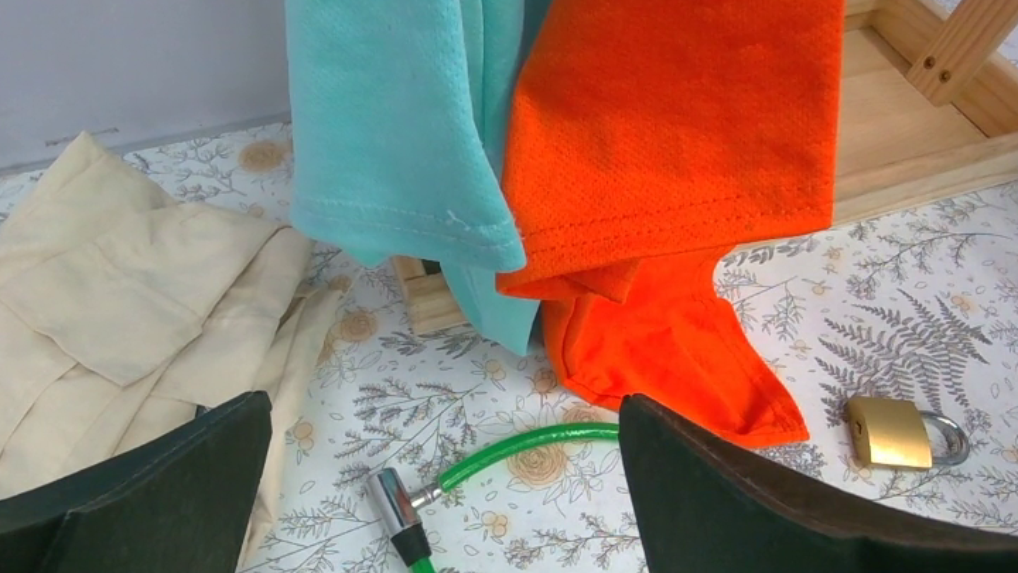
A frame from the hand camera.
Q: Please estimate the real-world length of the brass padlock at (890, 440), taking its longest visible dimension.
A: about 8.1 centimeters
